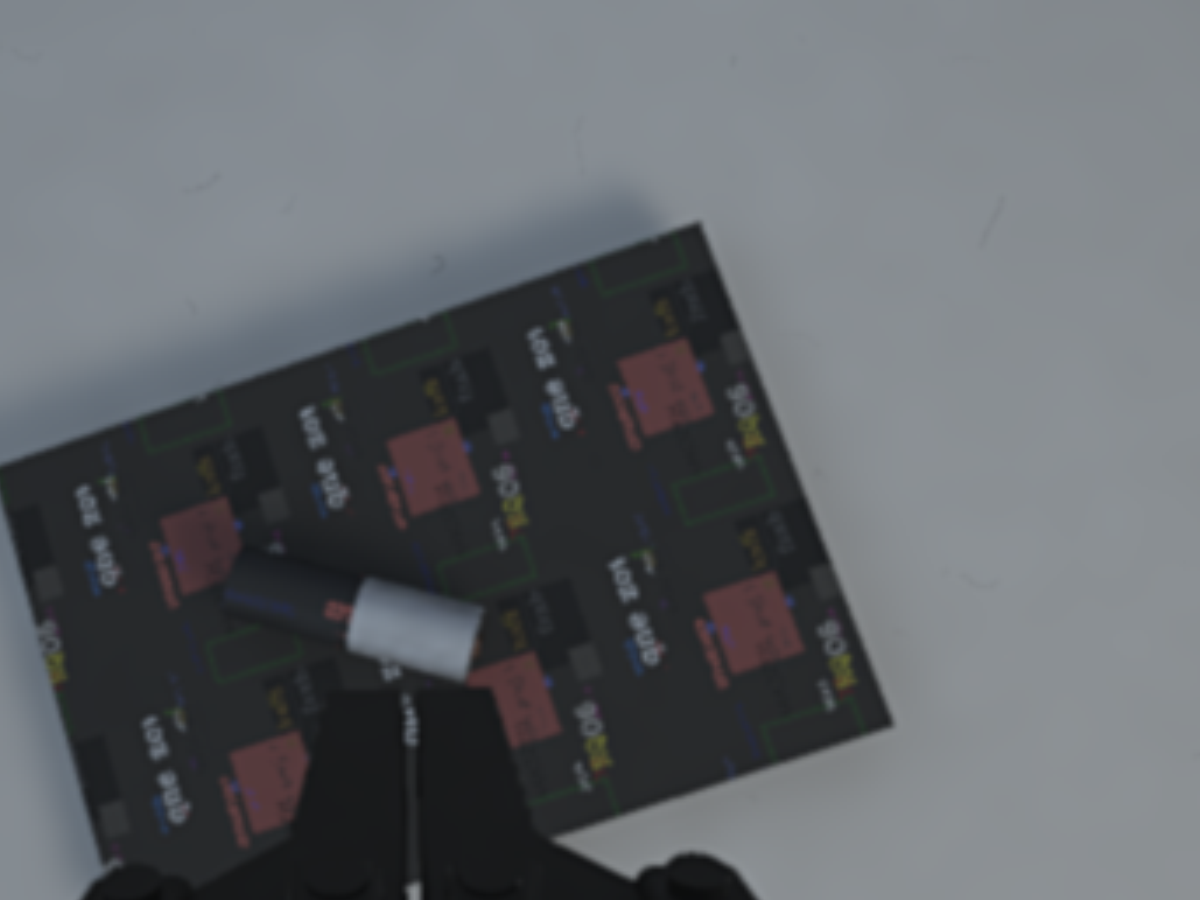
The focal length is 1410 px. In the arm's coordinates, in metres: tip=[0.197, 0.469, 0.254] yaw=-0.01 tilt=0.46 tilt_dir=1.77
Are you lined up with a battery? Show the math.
Battery: at (355, 611)
Spot straight below the gripper: (502, 691)
Gap right in the image: about -0.038 m
Gap up in the image: about 0.024 m
Image right, in the arm's axes = (cos(yaw), sin(yaw)) = (cos(-0.01), sin(-0.01)) = (1.000, -0.010)
Image up, in the arm's axes = (-sin(yaw), cos(yaw)) = (0.010, 1.000)
Move = gap right * image right + gap up * image up = -0.038 * (1.000, -0.010) + 0.024 * (0.010, 1.000) = (-0.038, 0.024) m
Target = tip + move = (0.197, 0.469) + (-0.038, 0.024) = (0.159, 0.493) m
Length of the move = sqrt((-0.038)^2 + 0.024^2) = 0.045 m
Lined up (within 0.02 m)? 0.045 >= 0.02, so no
